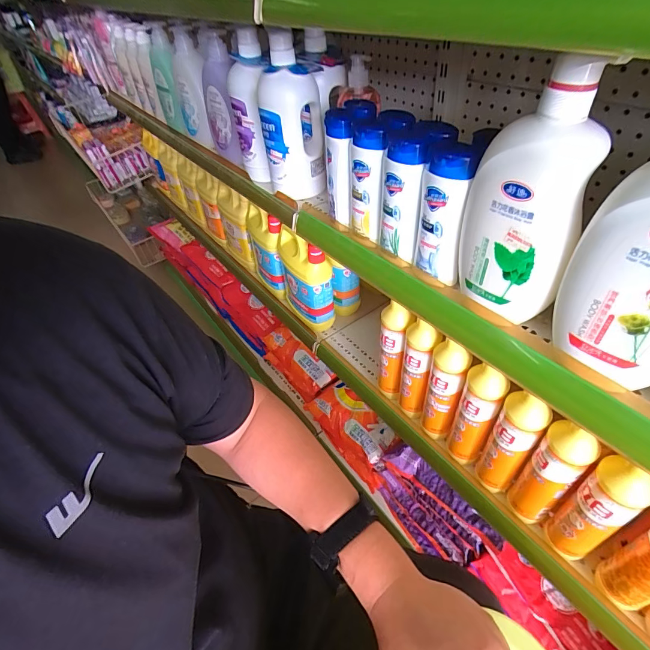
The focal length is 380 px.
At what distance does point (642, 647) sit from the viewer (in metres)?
0.46

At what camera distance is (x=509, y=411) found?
47.5 cm

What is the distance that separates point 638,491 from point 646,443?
4.22 inches

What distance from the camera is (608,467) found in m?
0.42

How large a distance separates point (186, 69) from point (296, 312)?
54.9cm

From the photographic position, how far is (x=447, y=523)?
2.564ft

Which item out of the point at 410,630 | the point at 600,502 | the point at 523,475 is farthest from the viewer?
the point at 523,475

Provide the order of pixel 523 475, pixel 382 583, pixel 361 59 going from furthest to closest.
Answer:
pixel 361 59 → pixel 523 475 → pixel 382 583

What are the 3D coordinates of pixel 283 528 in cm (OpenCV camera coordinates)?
(-5.5, 27.0, 50.8)

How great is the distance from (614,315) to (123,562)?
381 mm

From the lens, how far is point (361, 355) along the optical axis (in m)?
0.82

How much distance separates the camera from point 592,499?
1.412ft

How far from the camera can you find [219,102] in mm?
728

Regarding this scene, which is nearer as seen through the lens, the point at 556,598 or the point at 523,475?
the point at 523,475

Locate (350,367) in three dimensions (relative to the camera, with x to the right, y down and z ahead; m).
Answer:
(0.052, 0.086, 0.778)

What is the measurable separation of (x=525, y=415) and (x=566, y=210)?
25.7 centimetres

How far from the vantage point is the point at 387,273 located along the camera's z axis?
501 mm

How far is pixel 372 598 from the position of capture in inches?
12.45

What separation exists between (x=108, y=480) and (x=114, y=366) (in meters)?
0.06

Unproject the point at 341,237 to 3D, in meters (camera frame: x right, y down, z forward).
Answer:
(0.024, -0.127, 0.560)

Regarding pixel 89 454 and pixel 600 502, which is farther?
pixel 600 502

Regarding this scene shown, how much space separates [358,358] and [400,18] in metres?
0.59

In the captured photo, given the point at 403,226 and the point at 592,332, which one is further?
the point at 403,226
